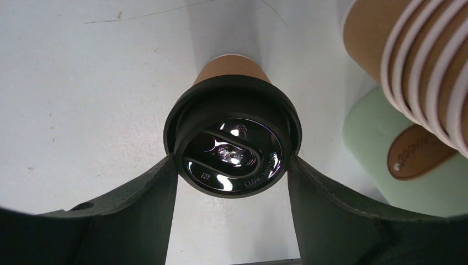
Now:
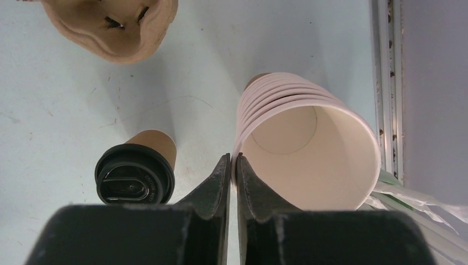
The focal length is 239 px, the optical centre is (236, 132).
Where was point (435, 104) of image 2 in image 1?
out of view
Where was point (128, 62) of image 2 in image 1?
out of view
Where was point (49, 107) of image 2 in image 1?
out of view
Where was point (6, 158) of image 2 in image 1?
out of view
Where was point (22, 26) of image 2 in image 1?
out of view
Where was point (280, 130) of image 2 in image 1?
out of view
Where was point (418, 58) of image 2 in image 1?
out of view
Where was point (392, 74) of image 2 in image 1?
out of view
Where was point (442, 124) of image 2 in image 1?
out of view
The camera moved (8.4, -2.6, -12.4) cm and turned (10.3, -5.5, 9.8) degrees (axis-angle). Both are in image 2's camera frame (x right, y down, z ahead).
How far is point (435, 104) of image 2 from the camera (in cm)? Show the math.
In image 1: out of view, so can't triangulate
Estimated depth ≈ 33.5 cm
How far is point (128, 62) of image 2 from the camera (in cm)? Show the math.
In image 1: out of view, so can't triangulate
Estimated depth ≈ 23.7 cm
